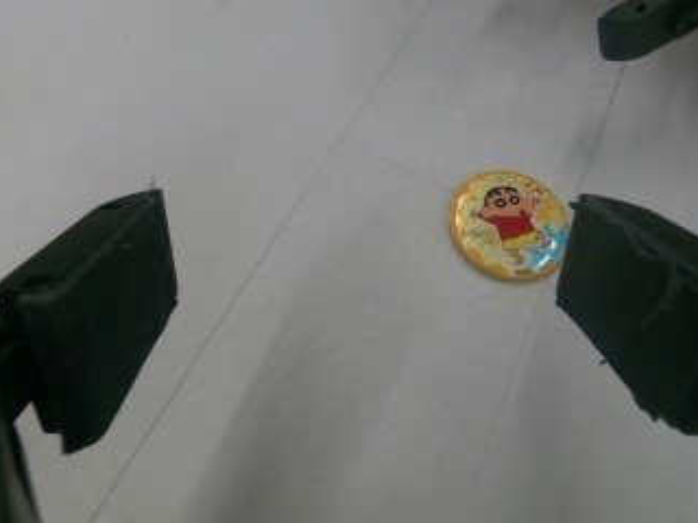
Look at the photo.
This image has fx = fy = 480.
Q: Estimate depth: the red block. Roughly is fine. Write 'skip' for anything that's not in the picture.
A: skip
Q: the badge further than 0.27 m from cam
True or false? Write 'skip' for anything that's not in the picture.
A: false
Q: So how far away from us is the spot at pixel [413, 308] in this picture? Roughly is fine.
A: 0.16 m
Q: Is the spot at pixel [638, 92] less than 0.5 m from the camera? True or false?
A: true
